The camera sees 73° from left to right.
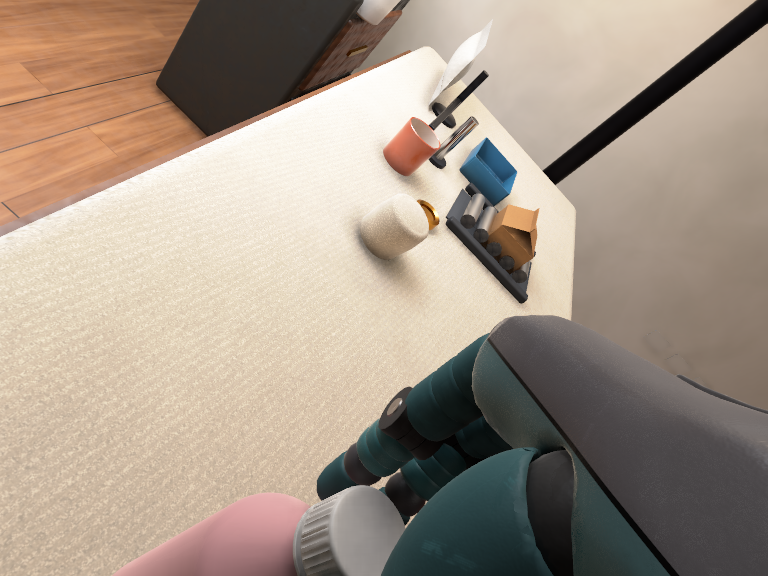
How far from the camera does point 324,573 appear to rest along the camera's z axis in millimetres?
134

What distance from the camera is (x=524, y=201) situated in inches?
64.29

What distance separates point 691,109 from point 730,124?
16.6 centimetres

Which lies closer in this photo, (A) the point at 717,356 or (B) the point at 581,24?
(B) the point at 581,24

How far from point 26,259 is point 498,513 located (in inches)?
22.45

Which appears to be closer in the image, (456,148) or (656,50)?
(456,148)

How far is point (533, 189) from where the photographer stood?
176.7 centimetres

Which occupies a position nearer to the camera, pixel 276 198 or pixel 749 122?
pixel 276 198

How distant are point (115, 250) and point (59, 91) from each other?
1.406 m

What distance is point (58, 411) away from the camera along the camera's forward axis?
0.457 metres

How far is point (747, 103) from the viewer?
6.906 feet

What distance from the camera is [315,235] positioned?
0.835 m

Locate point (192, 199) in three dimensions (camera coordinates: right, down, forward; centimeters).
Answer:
(-25.6, -11.8, 70.0)

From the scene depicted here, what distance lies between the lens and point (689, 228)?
2408mm

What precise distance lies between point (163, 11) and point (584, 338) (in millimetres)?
2651

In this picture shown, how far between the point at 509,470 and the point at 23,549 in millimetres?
457

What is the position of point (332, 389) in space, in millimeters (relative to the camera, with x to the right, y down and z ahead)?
(-67, 132, 683)

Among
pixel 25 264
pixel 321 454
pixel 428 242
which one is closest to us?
pixel 25 264

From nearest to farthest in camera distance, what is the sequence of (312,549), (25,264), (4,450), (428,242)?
(312,549) < (4,450) < (25,264) < (428,242)

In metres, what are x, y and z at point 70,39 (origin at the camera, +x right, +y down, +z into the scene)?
(-1.076, -0.853, 1.795)

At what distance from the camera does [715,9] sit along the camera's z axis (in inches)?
78.41

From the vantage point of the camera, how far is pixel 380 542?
14.2cm

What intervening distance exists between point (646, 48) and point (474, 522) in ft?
8.231
